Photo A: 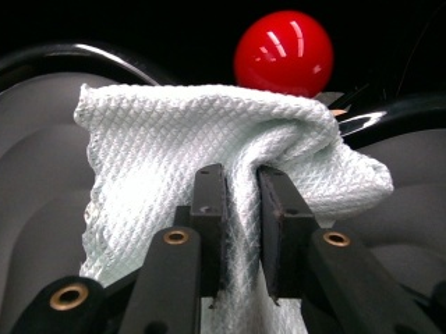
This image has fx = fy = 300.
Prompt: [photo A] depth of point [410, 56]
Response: 44.6in

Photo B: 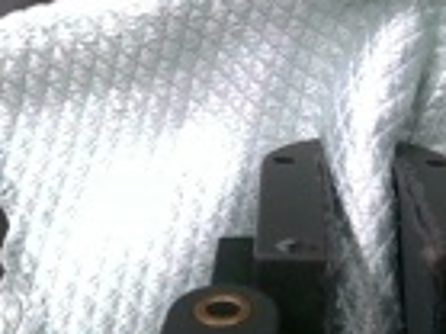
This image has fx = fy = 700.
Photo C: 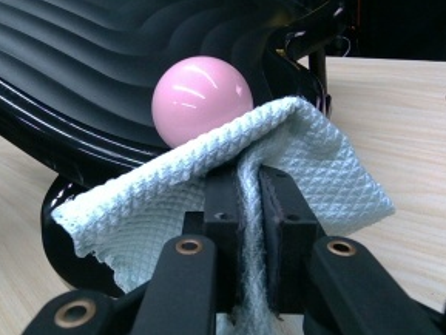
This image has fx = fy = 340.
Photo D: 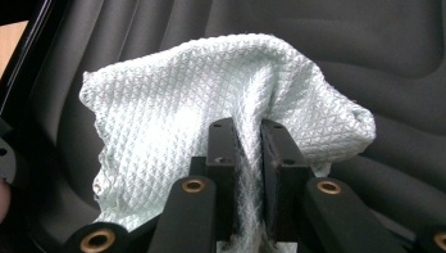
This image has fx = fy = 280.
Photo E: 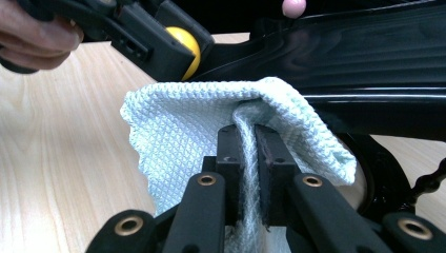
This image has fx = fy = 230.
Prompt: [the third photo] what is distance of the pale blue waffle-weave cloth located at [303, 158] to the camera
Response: 4.5in

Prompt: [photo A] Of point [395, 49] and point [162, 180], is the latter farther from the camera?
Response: No

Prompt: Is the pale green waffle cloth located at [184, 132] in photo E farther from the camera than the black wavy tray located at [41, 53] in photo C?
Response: No

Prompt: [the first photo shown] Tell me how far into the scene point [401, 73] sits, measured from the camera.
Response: 46.6in

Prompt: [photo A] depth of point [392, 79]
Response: 48.3in

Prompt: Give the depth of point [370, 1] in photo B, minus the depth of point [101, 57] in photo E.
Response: -9.1in

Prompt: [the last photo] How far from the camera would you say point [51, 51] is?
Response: 6.1in

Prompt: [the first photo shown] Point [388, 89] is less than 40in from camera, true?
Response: No

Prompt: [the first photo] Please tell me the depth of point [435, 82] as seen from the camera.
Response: 44.6in

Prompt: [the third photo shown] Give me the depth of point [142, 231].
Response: 3.9in

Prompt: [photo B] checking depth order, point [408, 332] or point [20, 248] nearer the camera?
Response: Point [408, 332]

